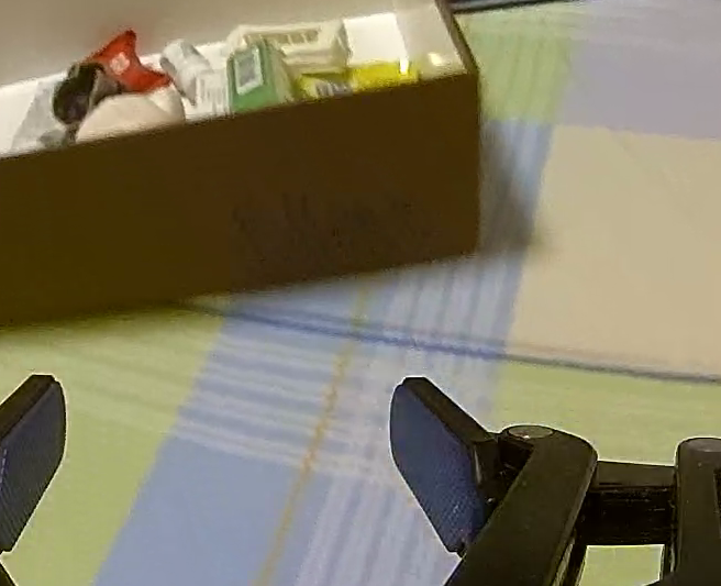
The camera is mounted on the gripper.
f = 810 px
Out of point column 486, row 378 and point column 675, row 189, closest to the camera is point column 486, row 378.
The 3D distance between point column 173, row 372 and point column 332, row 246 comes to 103 mm.
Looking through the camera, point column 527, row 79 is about 528 mm away.
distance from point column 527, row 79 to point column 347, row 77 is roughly 120 mm
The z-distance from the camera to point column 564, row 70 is 530 mm.
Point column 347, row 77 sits 525 mm from the camera.
